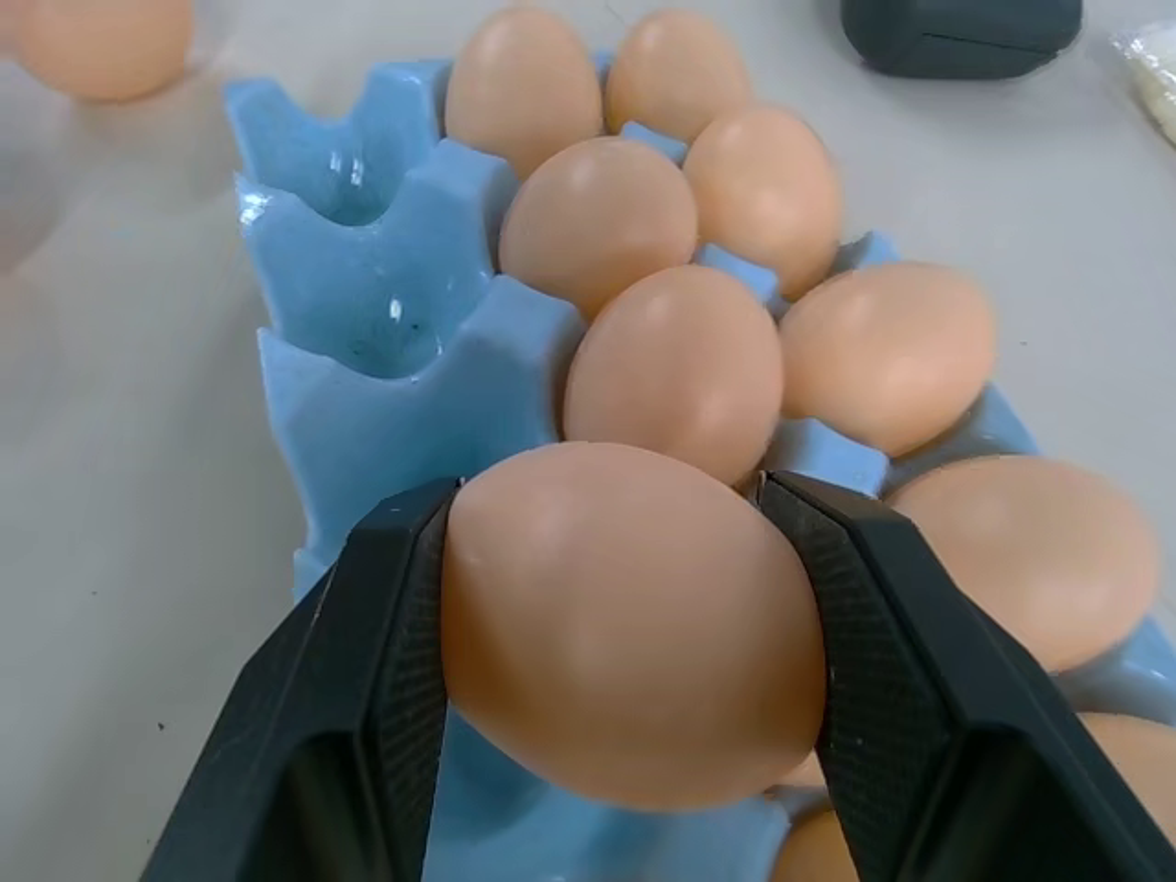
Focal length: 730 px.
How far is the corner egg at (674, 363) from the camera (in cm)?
13.2
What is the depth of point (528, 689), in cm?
7.7
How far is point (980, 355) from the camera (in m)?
0.14
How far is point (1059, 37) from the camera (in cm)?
26.3
